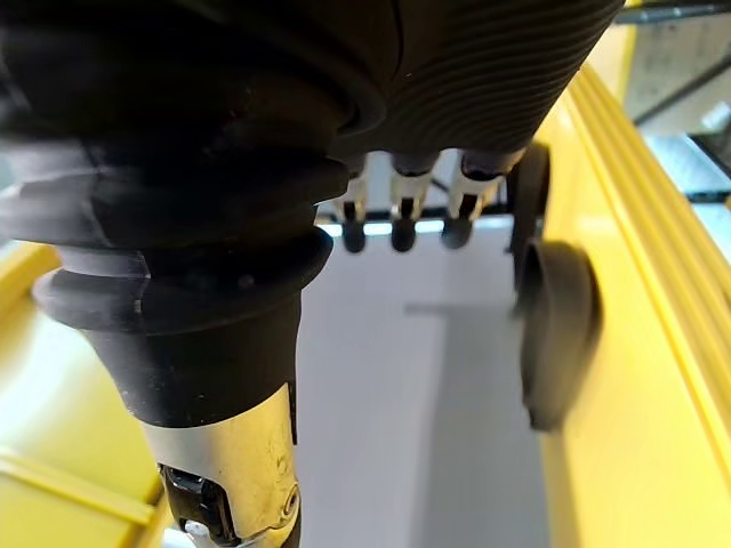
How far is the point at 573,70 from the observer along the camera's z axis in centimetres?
7.9

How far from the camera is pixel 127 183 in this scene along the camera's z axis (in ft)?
0.15

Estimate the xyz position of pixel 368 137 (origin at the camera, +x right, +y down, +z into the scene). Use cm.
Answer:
(0.3, -4.4, 9.9)

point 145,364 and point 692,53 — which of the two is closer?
point 145,364

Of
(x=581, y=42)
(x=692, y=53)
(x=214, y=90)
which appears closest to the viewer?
(x=214, y=90)

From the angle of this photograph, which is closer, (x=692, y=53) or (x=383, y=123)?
(x=383, y=123)

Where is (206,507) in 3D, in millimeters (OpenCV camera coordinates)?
(-36, 52, 82)

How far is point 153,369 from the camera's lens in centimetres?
6.4

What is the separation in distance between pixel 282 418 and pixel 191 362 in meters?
0.03

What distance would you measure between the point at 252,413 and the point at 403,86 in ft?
0.27

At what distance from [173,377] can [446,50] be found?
0.08 meters

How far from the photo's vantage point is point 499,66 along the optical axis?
7.4 centimetres

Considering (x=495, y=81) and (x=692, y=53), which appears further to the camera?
(x=692, y=53)

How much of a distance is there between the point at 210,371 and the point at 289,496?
0.172ft

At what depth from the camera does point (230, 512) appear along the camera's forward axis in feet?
0.28

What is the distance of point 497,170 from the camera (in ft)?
0.42

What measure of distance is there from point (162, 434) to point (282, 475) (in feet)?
0.11

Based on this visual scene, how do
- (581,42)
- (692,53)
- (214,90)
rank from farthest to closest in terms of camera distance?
(692,53) → (581,42) → (214,90)

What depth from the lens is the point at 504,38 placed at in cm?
6.8

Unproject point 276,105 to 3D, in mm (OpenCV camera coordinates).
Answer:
(-12, -28, 53)

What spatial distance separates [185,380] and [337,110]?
59 millimetres

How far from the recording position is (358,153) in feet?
0.35

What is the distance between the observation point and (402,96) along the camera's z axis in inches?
3.21
